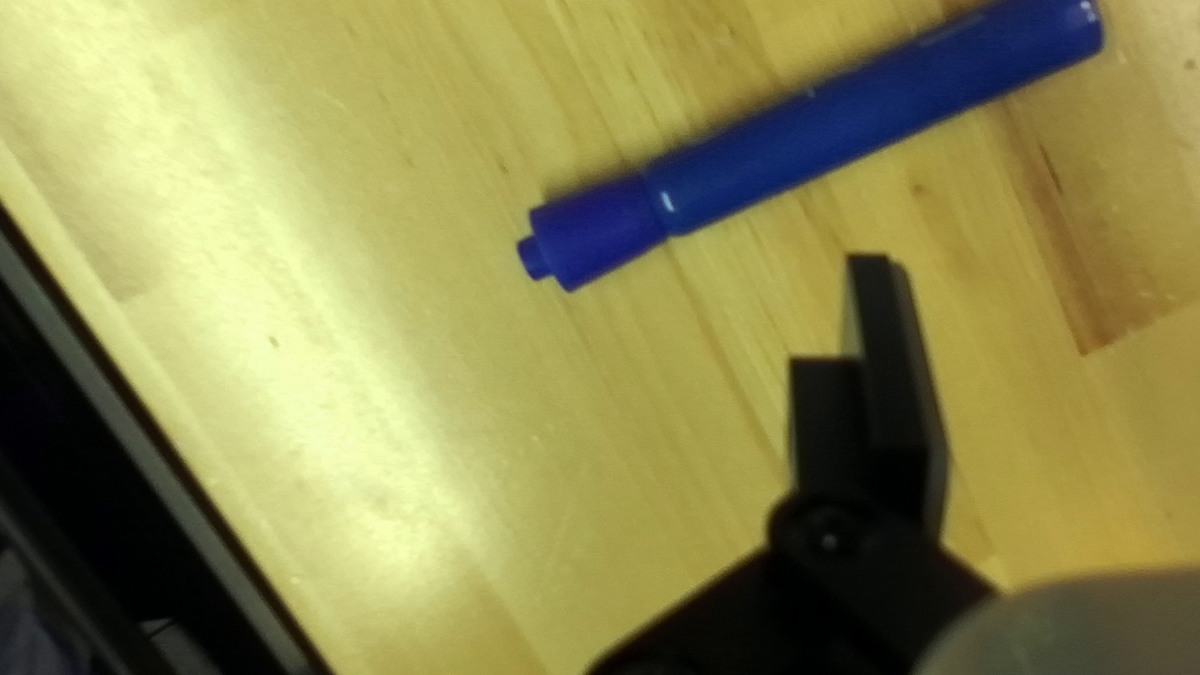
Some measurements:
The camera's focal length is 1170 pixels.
**What's the span of the blue marker along its longest direction? Say it as you would aloud.**
Twelve centimetres.

